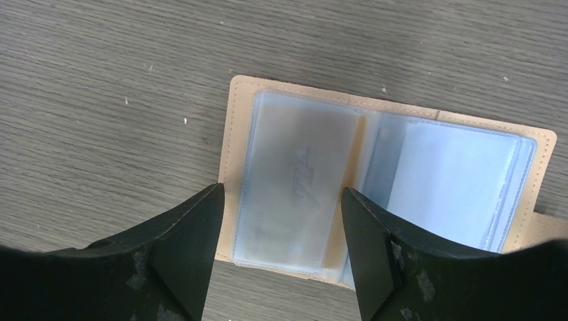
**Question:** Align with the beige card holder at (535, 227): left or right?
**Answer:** right

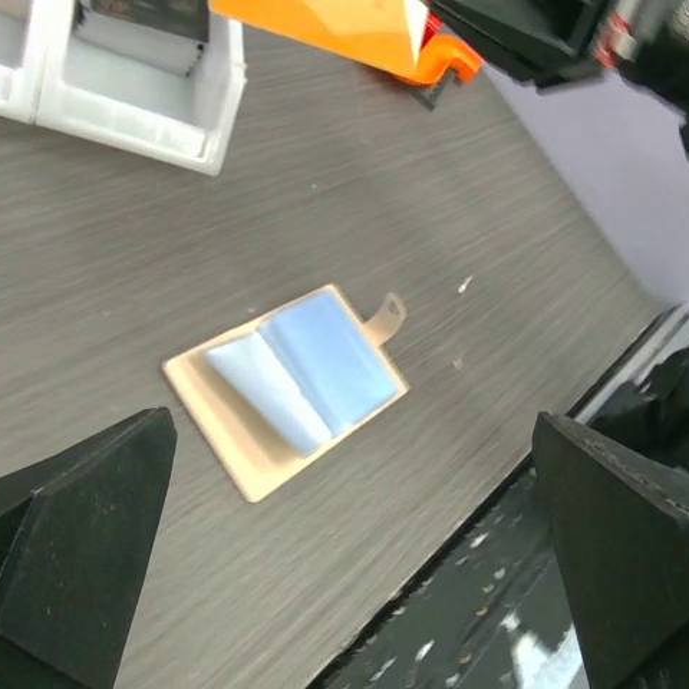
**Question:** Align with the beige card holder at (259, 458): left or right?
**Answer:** left

